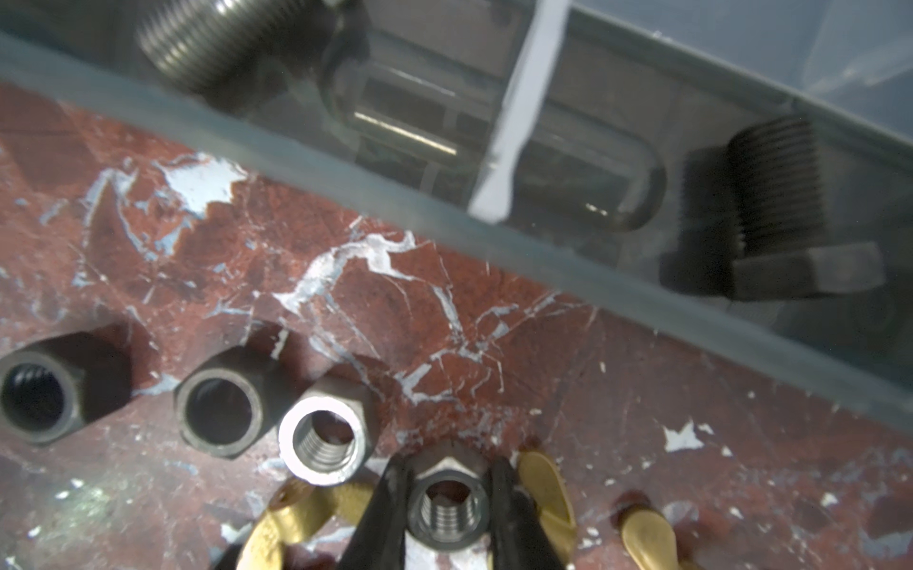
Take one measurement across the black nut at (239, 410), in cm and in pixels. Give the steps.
Actual span ≈ 2.2 cm
Edge pixels: (200, 366), (262, 435)
Apparent span = sqrt((262 - 200)^2 + (435 - 366)^2) = 93 px
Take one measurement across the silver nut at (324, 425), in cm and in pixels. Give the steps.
Actual span ≈ 2.3 cm
Edge pixels: (297, 402), (365, 461)
Apparent span = sqrt((365 - 297)^2 + (461 - 402)^2) = 90 px
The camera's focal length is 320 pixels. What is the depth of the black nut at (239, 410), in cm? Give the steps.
Depth = focal length * actual span / apparent span = 320 * 2.2 / 93 = 7.6 cm
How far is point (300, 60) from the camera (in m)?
0.09
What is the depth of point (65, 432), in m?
0.08
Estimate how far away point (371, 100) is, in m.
0.09
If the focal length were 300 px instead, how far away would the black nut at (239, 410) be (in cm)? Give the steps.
Depth = focal length * actual span / apparent span = 300 * 2.2 / 93 = 7.1 cm
